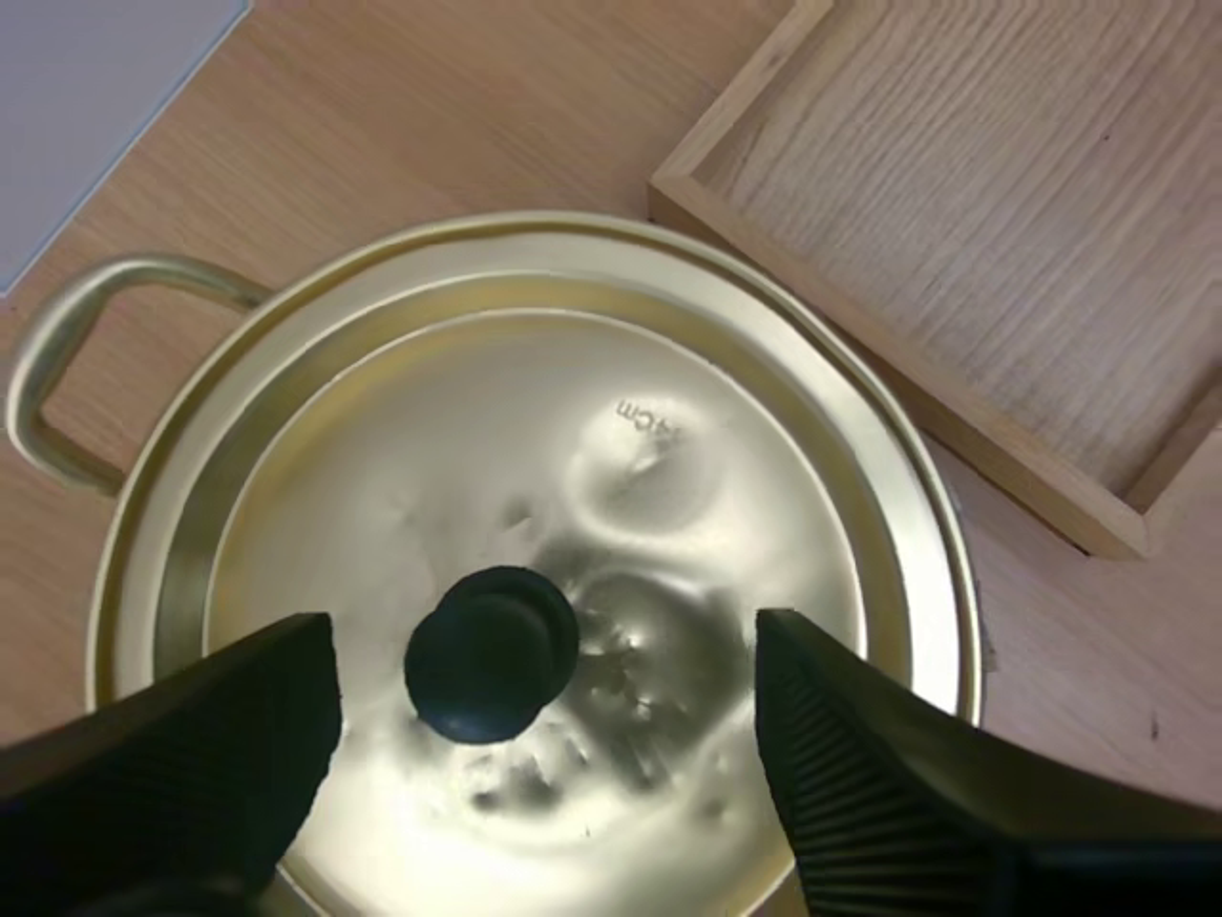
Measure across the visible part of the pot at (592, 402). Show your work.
True size ≈ 16.7 cm
Opposite edges: (91, 625), (957, 524)
Size in the image = √((957 - 91)² + (625 - 524)²) = 872 px
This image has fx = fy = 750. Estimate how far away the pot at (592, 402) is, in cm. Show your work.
Depth = focal length × true size / size in the image = 750 × 16.7 / 872 = 14.4 cm
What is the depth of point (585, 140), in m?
0.225
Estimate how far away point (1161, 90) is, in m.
0.206
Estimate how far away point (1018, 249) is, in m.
0.204
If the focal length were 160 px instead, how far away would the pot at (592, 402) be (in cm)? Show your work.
Depth = focal length × true size / size in the image = 160 × 16.7 / 872 = 3.1 cm
